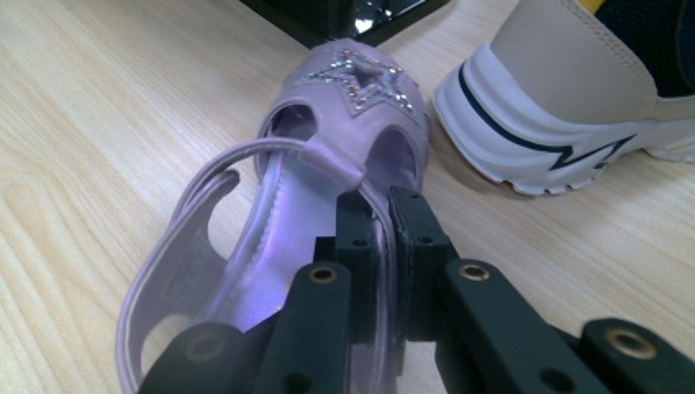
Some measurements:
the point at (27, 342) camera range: 12 centimetres
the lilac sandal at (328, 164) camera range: 9 centimetres
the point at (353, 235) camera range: 8 centimetres
